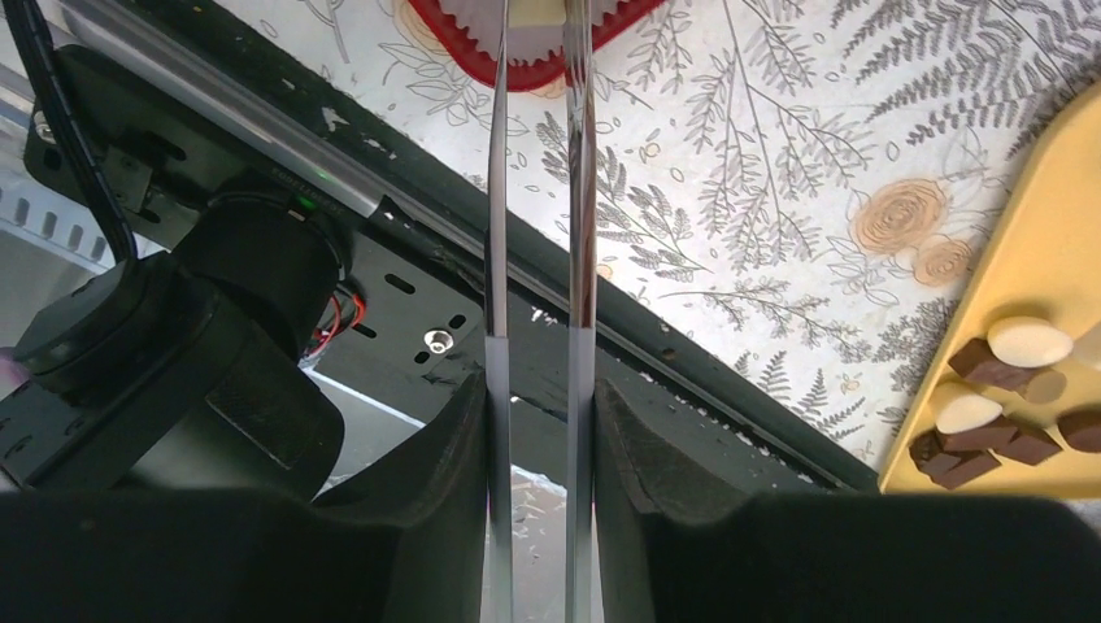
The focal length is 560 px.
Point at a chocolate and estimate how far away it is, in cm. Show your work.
Pixel: (980, 369)
Edges: (959, 351), (1021, 385)
Span in the image = √((1021 - 959)² + (385 - 351)²) = 71 px
True span ≈ 3.8 cm
Distance = focal length × true span / span in the image = 560 × 3.8 / 71 = 30.0 cm
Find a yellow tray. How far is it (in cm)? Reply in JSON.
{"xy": [1038, 273], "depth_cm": 27.0}
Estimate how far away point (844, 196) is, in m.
0.247
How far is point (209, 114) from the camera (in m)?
0.228
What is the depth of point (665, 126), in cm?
22.8
